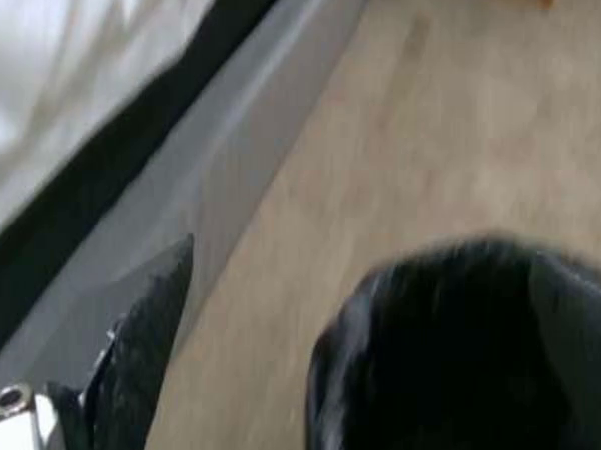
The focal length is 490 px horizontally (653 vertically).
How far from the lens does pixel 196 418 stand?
0.580 metres

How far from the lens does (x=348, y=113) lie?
964 millimetres

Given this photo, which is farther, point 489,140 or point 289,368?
point 489,140

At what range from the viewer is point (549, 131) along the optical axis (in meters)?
0.980

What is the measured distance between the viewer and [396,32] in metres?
1.181

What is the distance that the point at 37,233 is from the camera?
0.382 m

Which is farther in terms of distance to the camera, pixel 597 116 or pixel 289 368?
pixel 597 116

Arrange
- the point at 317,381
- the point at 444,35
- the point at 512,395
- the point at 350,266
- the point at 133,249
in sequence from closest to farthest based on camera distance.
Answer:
the point at 317,381 → the point at 512,395 → the point at 133,249 → the point at 350,266 → the point at 444,35

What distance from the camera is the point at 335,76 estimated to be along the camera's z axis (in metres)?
1.038

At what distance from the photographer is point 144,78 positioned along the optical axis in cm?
37.0

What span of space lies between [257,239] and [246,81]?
185 mm

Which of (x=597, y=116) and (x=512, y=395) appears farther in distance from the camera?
(x=597, y=116)

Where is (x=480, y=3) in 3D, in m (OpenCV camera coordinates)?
(0.486, -0.446, 1.328)

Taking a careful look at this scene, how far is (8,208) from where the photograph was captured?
0.275m

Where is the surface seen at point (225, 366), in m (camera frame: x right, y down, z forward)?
(-0.096, 0.137, 0.622)

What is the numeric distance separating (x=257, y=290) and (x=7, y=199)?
0.443 m

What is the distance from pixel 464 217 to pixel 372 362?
0.524m

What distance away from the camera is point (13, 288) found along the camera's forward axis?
369mm

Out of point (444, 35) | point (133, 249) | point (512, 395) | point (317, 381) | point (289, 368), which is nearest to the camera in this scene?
point (317, 381)

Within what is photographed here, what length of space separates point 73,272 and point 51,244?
3.6 cm

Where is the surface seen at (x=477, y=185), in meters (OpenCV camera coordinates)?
(0.315, -0.052, 0.861)

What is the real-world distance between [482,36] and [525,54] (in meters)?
0.107

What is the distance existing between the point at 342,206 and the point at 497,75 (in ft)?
1.727
